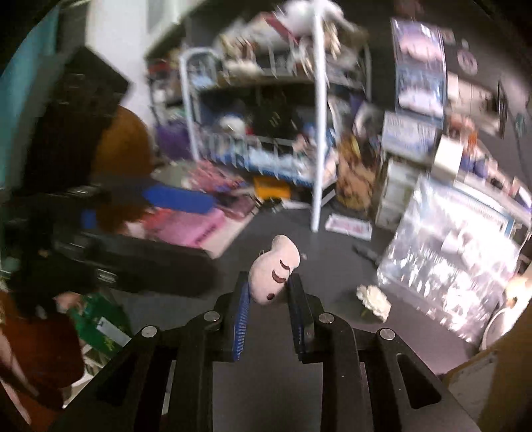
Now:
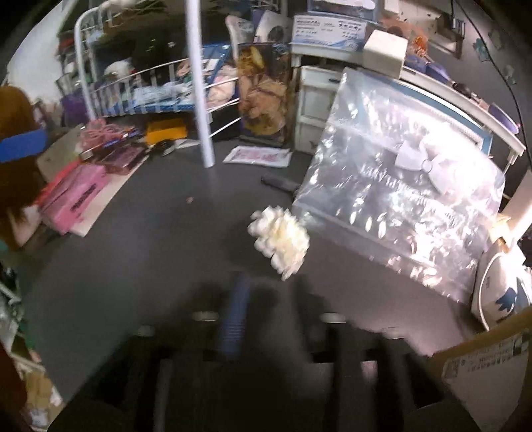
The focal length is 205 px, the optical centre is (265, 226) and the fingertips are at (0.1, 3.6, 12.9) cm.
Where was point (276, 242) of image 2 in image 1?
[373, 302]
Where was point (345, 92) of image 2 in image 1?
[417, 194]
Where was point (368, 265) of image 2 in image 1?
[415, 313]
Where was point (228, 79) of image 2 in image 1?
[333, 162]
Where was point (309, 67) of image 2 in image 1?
[393, 162]
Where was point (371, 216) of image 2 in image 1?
[422, 281]
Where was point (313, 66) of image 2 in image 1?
[395, 161]
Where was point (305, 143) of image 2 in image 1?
[382, 219]
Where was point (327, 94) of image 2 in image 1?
[403, 187]
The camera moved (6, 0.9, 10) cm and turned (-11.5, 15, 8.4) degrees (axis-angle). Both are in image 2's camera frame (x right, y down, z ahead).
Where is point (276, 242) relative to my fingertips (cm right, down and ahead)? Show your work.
Match in image 1: (373, 302)
Lens distortion: too large to triangulate
Estimated depth ≈ 13.3 cm
Right of the camera = (x - centre x) · depth / focal length = (276 - 265) · 13.3 / 205 = 0.7 cm
Down from the camera = (y - centre y) · depth / focal length = (242 - 226) · 13.3 / 205 = 1.0 cm
From the fingertips = (right, down, depth) - fingertips = (0.7, 1.0, 13.3) - (0.1, 3.6, 12.9) = (0.6, -2.6, 0.4) cm
Between the fingers? no
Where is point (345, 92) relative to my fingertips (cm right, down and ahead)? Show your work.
Match in image 1: (417, 194)
Lens distortion: too large to triangulate
Estimated depth ≈ 15.7 cm
Right of the camera ≈ 7.8 cm
Down from the camera ≈ -13.1 cm
From the fingertips = (right, down, depth) - fingertips = (7.8, -13.1, 15.7) - (0.1, 3.6, 12.9) = (7.7, -16.7, 2.8) cm
Between the fingers? no
